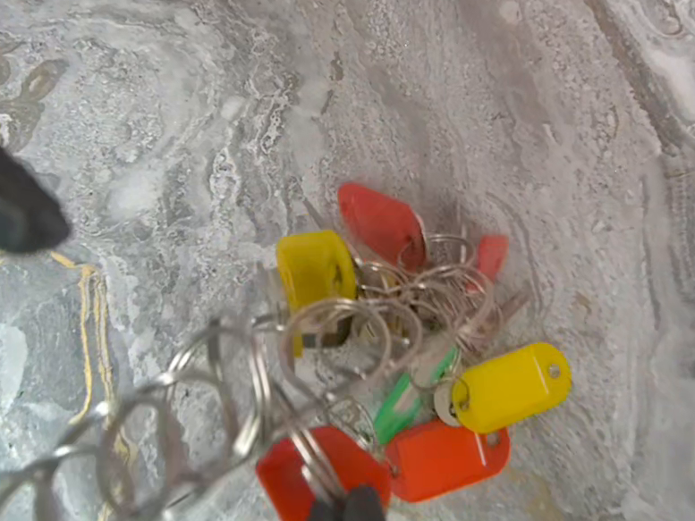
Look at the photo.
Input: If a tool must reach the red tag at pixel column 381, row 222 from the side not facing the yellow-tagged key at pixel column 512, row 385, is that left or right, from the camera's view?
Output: left
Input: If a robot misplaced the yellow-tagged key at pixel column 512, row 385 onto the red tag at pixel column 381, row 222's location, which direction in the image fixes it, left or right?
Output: right
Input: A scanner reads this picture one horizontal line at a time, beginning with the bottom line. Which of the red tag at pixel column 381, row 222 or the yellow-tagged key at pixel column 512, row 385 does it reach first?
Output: the yellow-tagged key
